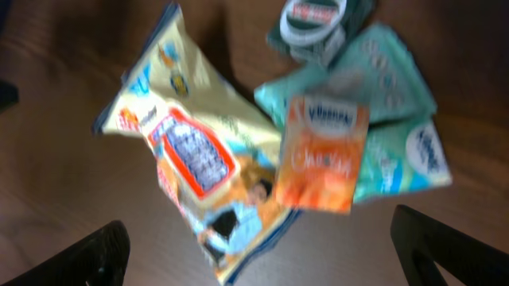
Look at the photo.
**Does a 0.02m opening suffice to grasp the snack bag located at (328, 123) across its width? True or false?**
False

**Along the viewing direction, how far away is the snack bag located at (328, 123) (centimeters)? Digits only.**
16.4

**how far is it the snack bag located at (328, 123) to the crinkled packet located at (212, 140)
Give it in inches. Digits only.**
3.9

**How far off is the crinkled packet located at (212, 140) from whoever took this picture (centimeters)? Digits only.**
21.8

